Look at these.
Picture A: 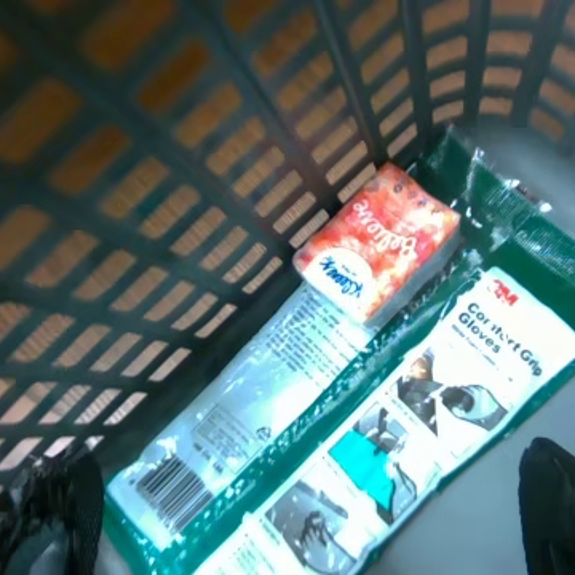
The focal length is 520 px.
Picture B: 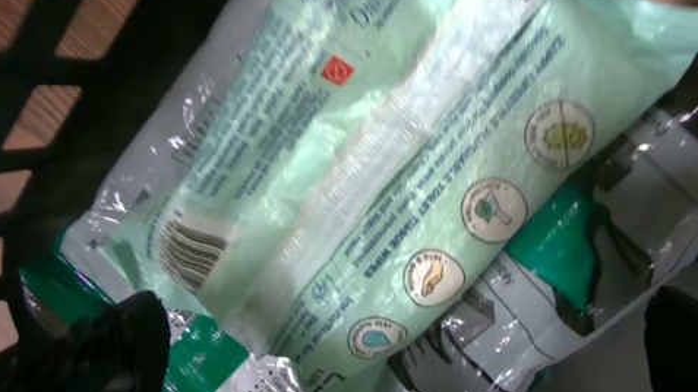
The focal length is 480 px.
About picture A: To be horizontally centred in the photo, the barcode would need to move right.
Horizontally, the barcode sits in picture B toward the left.
